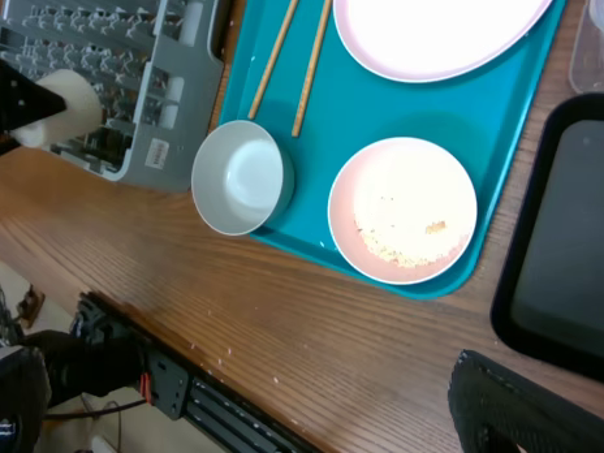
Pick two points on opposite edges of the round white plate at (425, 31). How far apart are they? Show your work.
Actual size ≈ 15.4 cm
Edges: (340, 33), (525, 33)
Size in pixels = 525 - 340 = 185 px
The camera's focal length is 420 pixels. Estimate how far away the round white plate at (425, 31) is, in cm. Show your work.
Distance = focal length × actual size / size in pixels = 420 × 15.4 / 185 = 35.0 cm
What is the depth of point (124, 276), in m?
0.623
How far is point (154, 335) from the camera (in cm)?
58.0
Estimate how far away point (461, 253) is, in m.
0.325
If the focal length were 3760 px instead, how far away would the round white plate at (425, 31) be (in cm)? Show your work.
Distance = focal length × actual size / size in pixels = 3760 × 15.4 / 185 = 313.0 cm
